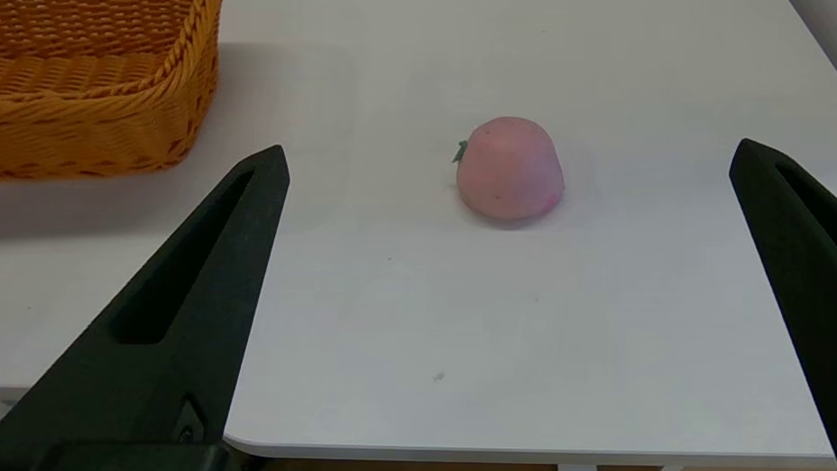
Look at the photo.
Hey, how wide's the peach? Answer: Roughly 6.0 centimeters
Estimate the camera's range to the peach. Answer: Roughly 31.7 centimeters
